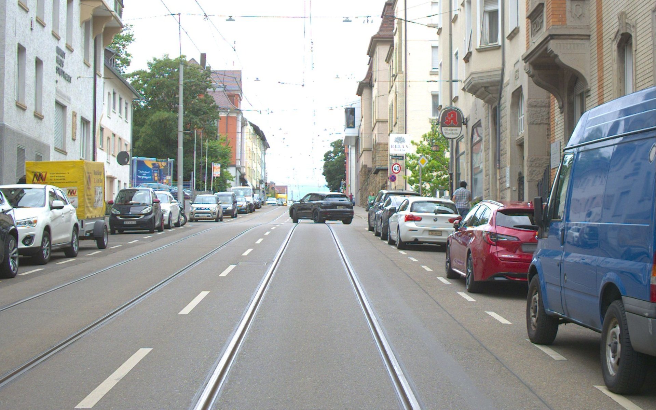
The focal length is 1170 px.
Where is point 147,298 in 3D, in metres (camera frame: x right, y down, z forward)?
(-2.44, 1.33, 16.02)

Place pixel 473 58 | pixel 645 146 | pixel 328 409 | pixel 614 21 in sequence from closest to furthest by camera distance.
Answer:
pixel 328 409 < pixel 645 146 < pixel 614 21 < pixel 473 58

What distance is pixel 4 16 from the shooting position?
3032 centimetres

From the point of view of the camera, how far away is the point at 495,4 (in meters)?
36.6

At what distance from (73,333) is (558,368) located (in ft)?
16.5

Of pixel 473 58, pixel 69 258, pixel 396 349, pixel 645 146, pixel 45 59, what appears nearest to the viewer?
pixel 645 146

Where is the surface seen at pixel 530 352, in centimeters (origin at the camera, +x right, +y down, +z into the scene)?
(197, 145, 1130)

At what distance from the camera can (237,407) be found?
26.8ft

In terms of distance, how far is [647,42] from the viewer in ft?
69.1

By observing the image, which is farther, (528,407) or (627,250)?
(627,250)

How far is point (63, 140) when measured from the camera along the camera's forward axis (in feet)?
135

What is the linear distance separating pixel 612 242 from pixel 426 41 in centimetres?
7106

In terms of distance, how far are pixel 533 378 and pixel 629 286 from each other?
1403mm

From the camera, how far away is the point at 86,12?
148ft

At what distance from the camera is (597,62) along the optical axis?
2459cm

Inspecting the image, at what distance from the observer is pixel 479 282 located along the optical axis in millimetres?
18120

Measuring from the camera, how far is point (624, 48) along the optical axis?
22.8m

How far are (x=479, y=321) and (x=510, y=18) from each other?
23.3 meters

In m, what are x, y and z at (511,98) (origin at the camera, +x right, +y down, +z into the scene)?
(5.71, -3.13, 36.02)

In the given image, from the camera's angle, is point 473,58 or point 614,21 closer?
point 614,21

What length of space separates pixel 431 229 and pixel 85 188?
29.2ft

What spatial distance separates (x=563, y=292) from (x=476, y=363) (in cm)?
125
